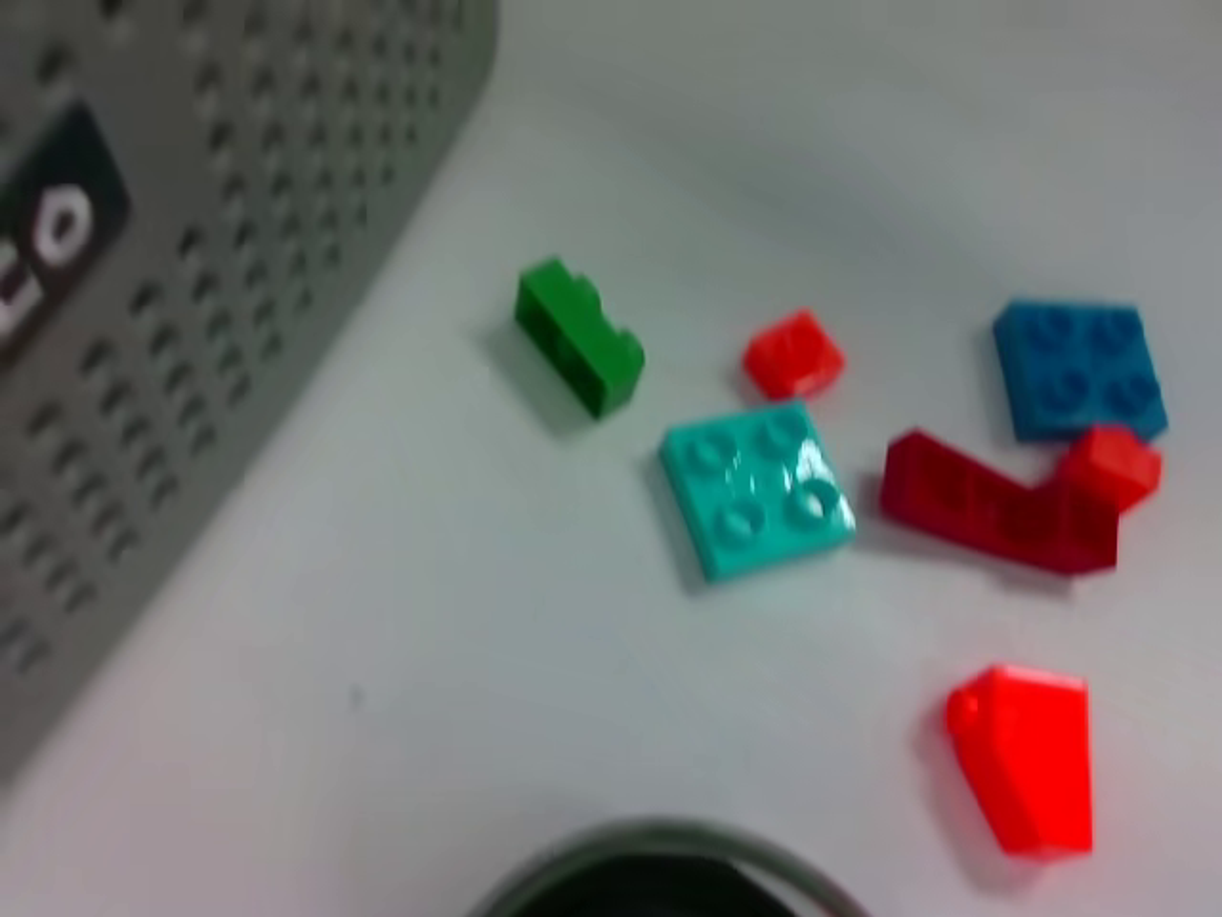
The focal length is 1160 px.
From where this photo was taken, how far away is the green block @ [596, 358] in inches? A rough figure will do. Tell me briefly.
Roughly 9 in.
